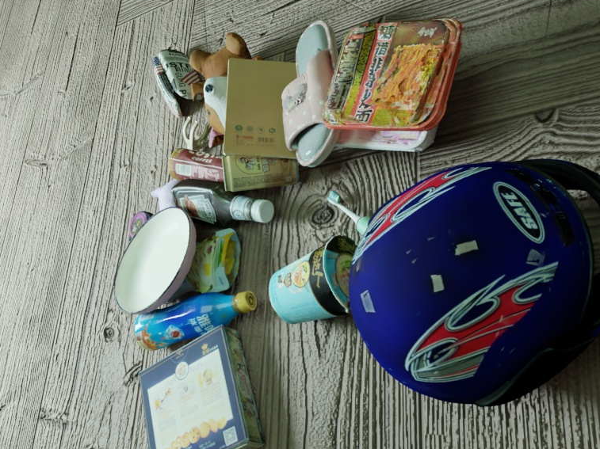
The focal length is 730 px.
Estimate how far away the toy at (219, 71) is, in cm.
126.8
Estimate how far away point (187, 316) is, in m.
1.103
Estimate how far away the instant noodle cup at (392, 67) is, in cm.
98.7
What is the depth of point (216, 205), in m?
1.167
